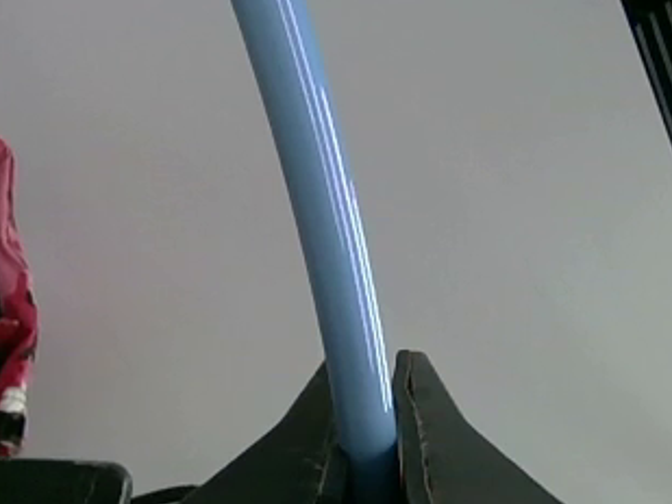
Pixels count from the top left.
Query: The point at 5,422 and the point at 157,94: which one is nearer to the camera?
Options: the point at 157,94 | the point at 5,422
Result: the point at 5,422
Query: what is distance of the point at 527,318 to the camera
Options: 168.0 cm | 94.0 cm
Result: 94.0 cm
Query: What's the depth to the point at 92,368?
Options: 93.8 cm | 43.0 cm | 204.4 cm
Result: 93.8 cm
